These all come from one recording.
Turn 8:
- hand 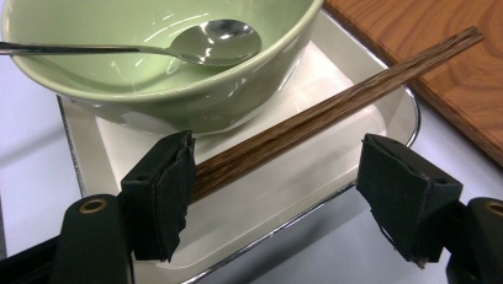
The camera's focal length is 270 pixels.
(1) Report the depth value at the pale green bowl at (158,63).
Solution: Roughly 15.3 centimeters.
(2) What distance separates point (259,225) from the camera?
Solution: The depth is 11.7 centimeters.
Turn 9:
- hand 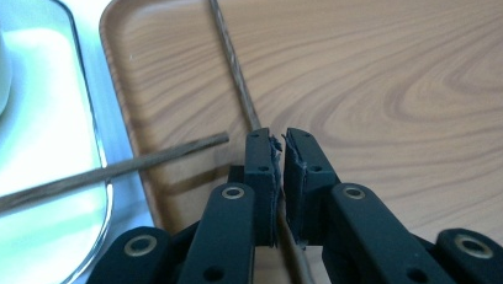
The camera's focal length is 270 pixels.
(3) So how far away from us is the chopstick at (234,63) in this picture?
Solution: Depth: 14.4 centimeters.
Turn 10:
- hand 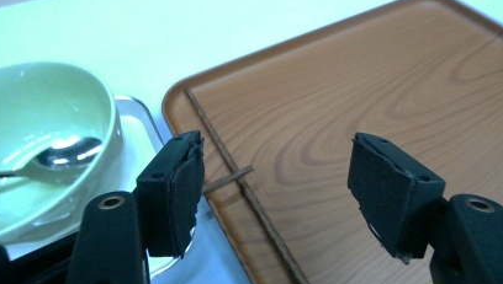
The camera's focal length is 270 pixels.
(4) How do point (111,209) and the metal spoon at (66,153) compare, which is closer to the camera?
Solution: Looks like point (111,209).
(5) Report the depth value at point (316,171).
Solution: About 20.4 centimeters from the camera.
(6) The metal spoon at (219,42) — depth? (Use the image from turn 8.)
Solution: Around 14.1 centimeters.
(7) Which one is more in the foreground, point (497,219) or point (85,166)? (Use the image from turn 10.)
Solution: It looks like point (497,219) is nearer.
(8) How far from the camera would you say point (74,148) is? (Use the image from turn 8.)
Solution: The depth is 12.6 centimeters.
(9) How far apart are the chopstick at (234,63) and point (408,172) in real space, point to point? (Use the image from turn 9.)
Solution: approx 10.3 centimeters
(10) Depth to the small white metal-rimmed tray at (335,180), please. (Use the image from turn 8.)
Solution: It's roughly 12.3 centimeters from the lens.
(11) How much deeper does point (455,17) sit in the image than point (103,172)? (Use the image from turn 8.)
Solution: Around 2.3 centimeters, I think.
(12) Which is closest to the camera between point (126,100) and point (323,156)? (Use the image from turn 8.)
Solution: Point (126,100) is nearer.
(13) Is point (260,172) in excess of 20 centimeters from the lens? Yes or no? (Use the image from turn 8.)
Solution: No.
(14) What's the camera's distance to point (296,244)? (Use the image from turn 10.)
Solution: I'd estimate 17.6 centimeters.
